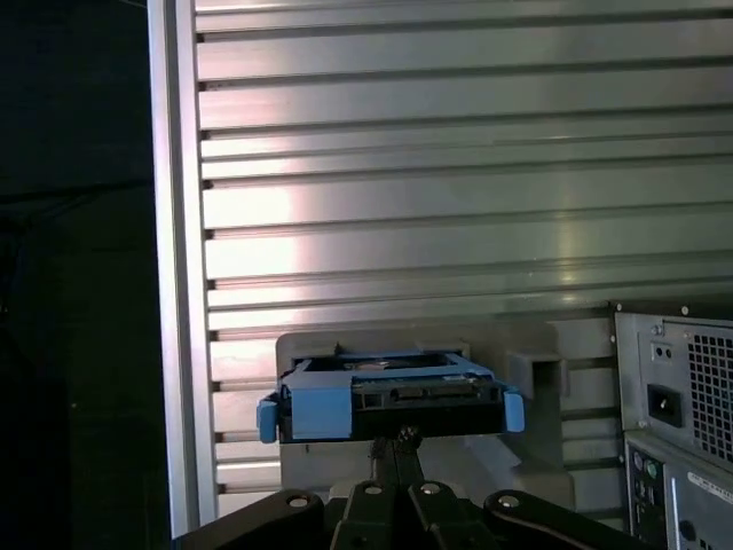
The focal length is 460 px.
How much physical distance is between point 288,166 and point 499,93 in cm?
17.9

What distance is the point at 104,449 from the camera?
115.3 centimetres

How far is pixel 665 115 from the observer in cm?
36.2

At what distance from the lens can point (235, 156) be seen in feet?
1.178

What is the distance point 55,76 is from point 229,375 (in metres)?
1.291

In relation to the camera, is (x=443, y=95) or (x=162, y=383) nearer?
(x=443, y=95)

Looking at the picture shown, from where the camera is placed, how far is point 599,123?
14.23 inches

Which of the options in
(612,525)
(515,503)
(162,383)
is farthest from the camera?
(162,383)

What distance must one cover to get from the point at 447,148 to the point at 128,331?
1.078m

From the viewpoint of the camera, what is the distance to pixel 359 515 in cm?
10.3

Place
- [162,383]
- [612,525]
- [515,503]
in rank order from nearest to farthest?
[515,503] → [612,525] → [162,383]

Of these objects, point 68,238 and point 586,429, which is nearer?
point 586,429

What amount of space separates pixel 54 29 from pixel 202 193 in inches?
50.41

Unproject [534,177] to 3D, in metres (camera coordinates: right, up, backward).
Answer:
(0.135, 0.083, -0.360)

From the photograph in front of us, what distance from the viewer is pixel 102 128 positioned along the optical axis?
3.941 feet

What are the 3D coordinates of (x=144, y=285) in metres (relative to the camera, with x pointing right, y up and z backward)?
(-0.570, -0.012, -1.172)

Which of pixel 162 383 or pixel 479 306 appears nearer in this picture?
pixel 479 306

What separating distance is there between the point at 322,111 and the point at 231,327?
184 millimetres

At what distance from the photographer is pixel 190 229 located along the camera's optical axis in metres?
0.356

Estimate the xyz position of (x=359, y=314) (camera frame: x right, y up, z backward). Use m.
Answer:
(-0.005, -0.026, -0.355)

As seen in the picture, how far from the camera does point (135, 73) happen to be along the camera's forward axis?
121.3 cm

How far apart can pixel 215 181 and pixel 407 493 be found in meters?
0.302

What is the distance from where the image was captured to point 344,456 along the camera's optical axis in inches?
13.37
